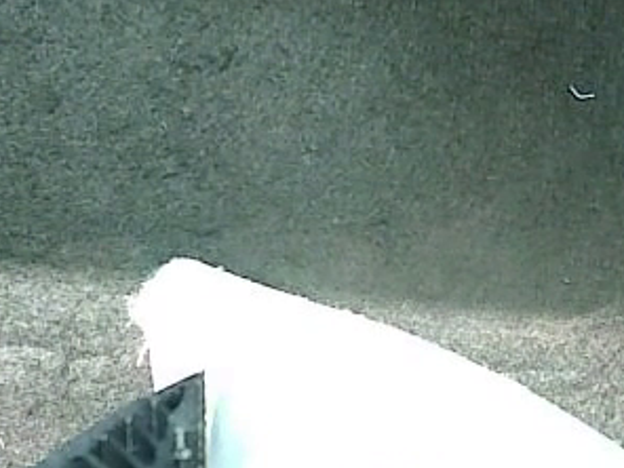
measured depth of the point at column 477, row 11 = 232 millimeters
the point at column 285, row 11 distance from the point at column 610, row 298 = 111 millimeters
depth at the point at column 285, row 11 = 225 millimeters
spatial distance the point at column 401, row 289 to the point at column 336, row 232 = 22 millimeters
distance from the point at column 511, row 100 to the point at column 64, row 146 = 108 millimeters
